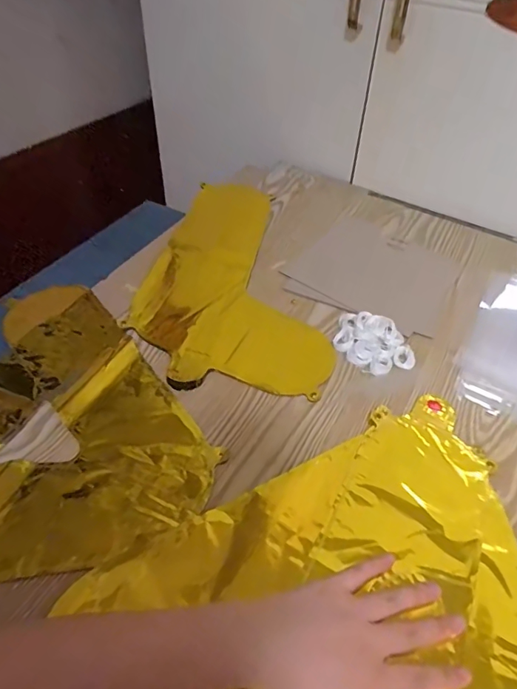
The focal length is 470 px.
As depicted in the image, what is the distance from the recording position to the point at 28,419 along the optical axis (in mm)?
453

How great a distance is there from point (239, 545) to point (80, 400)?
21.6cm

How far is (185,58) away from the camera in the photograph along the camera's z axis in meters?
1.043

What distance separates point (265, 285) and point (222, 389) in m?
0.173

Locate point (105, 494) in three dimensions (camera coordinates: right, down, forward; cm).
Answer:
(-13.2, 13.0, 40.7)

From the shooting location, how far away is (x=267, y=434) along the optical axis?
0.454 meters

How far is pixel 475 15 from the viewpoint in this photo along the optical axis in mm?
611

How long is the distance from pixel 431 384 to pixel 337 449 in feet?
0.455

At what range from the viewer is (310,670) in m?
0.299

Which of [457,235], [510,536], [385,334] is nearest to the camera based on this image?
[510,536]

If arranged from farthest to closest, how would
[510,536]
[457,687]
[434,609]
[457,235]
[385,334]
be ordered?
[457,235], [385,334], [510,536], [434,609], [457,687]

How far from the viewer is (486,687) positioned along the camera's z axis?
1.039ft

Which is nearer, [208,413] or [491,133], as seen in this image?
[208,413]

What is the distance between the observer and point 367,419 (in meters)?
0.467

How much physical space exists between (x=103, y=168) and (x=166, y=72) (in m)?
0.250

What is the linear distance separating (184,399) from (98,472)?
108mm

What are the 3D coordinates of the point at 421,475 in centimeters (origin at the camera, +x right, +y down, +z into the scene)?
(14.8, 11.9, 42.3)

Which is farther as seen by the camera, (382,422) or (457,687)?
(382,422)

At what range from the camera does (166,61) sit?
3.315ft

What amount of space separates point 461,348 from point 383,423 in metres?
0.156

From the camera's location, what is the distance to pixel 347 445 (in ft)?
1.467

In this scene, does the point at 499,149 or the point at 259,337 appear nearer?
the point at 259,337

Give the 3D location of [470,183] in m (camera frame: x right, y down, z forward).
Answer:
(0.349, -0.265, 0.764)
